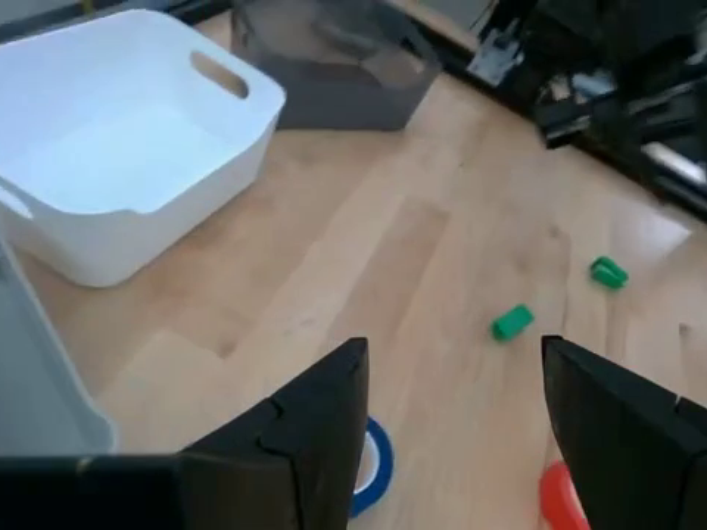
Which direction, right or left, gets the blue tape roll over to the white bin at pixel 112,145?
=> left
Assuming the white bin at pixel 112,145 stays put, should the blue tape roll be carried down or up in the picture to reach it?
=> up
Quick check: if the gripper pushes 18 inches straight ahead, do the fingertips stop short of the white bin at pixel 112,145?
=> no
